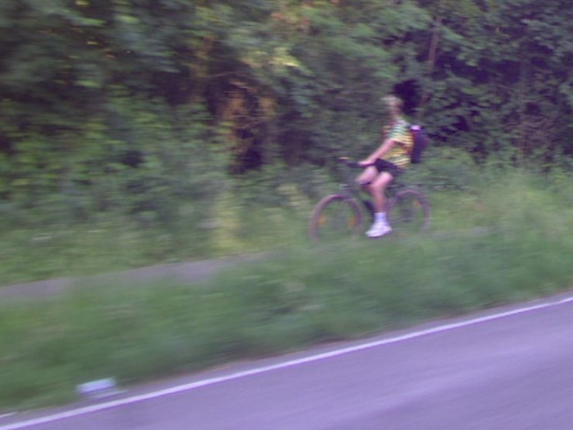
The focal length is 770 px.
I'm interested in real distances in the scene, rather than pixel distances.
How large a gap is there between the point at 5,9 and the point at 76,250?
250 centimetres

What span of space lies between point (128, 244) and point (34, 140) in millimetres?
1962

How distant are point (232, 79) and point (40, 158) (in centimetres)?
348

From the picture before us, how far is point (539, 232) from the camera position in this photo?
791 cm

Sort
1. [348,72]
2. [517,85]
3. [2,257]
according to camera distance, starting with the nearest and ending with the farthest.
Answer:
[2,257]
[348,72]
[517,85]

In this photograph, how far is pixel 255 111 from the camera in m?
12.6

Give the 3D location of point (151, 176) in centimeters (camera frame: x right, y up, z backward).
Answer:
(-153, 46, -948)

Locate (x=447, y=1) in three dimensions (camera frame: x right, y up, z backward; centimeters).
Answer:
(317, 407, -1479)

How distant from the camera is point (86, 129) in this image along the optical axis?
389 inches

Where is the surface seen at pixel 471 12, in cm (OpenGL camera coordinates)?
(354, 372, -1431)

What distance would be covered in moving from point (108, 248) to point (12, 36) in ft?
7.93

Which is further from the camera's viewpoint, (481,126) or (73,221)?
(481,126)

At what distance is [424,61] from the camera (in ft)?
53.8

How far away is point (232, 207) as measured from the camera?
1042 cm

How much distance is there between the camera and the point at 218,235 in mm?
9388

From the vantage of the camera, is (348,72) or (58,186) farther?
(348,72)

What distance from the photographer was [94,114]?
10.2 metres

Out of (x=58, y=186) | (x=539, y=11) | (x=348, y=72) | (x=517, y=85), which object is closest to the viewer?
(x=58, y=186)

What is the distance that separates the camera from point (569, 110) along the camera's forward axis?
16.0m

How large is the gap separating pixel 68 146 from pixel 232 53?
7.47 ft

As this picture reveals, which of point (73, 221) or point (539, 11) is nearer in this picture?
point (73, 221)

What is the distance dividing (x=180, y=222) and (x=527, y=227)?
390cm

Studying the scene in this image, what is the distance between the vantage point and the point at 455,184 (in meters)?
12.5
